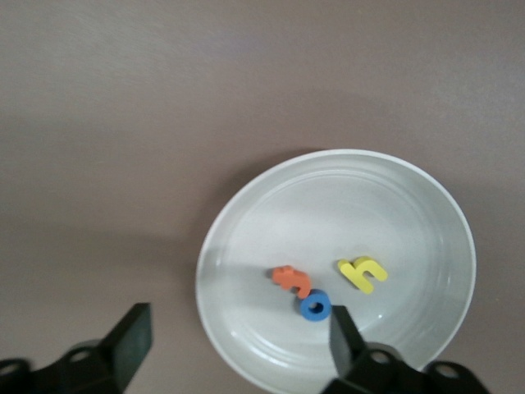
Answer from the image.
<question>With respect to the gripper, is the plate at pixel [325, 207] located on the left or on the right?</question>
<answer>Right.</answer>
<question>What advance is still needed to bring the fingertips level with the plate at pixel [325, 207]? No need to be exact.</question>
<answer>~7 centimetres.</answer>
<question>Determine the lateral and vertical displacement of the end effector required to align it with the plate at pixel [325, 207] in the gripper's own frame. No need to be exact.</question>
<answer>Right by 6 centimetres, up by 5 centimetres.</answer>
